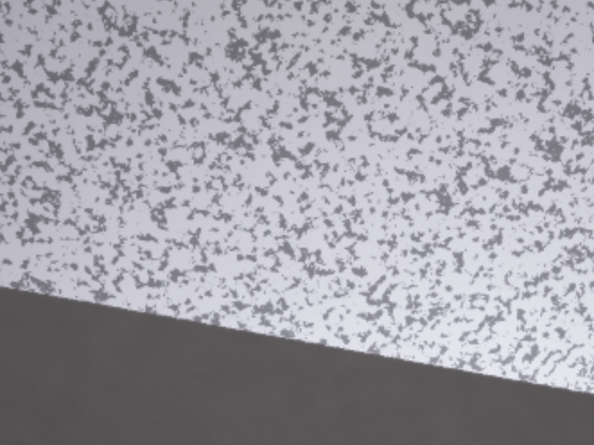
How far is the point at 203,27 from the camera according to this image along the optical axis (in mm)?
534

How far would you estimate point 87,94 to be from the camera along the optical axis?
0.547 meters

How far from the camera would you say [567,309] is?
602mm

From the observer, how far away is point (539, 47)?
21.24 inches

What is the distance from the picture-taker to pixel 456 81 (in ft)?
1.793

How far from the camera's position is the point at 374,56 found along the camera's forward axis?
54.1 centimetres

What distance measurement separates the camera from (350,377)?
5.439ft

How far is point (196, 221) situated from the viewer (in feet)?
1.892

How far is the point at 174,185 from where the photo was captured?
56.8 centimetres
